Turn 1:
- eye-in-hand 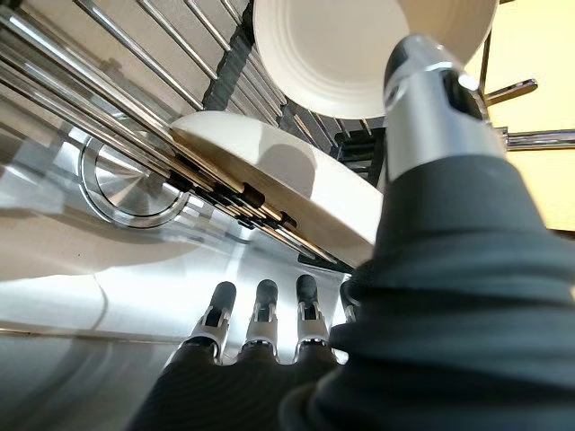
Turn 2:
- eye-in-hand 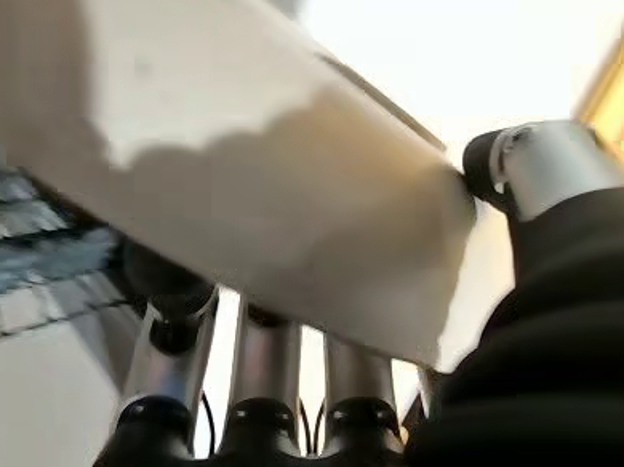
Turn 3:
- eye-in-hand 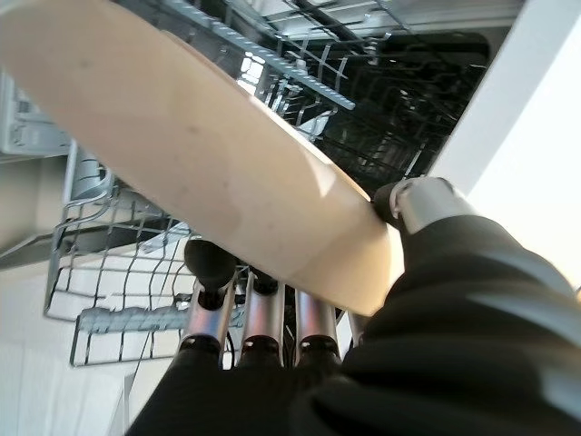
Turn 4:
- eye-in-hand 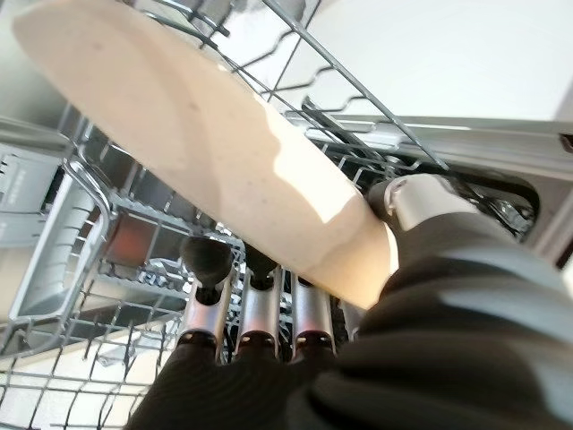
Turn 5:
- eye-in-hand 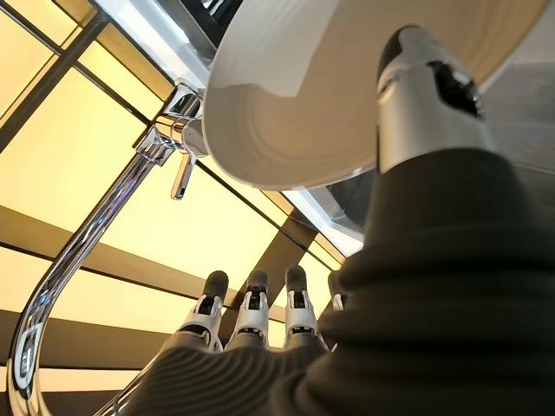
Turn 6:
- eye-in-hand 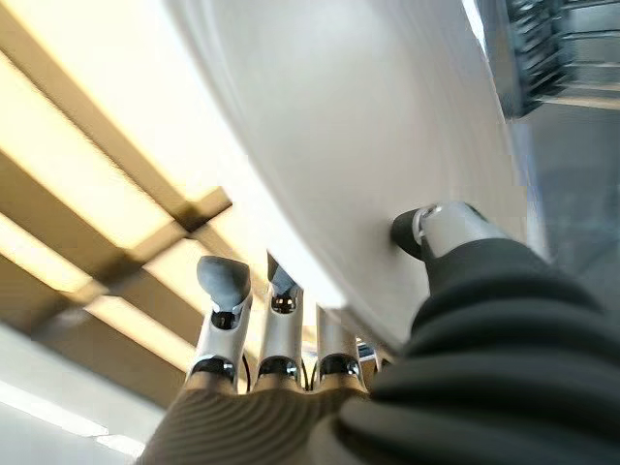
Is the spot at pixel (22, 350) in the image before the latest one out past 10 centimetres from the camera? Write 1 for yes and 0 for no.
1
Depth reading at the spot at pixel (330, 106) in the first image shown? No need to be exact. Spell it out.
Twenty-nine centimetres.
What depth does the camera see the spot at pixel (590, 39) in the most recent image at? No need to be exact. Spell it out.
Twenty-eight centimetres.
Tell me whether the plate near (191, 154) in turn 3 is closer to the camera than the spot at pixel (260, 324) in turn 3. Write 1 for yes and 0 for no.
1
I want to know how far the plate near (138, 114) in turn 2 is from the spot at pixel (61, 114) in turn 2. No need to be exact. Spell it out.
One centimetre.
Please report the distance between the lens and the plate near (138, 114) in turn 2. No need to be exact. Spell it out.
Seven centimetres.
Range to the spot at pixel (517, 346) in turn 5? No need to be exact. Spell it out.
Four centimetres.
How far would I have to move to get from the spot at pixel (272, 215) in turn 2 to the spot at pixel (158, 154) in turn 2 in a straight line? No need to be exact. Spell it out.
Two centimetres.
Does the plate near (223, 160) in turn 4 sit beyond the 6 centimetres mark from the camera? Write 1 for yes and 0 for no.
1
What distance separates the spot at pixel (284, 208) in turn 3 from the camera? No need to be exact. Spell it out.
Eight centimetres.
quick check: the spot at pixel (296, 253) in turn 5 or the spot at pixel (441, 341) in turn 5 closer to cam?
The spot at pixel (441, 341) in turn 5.
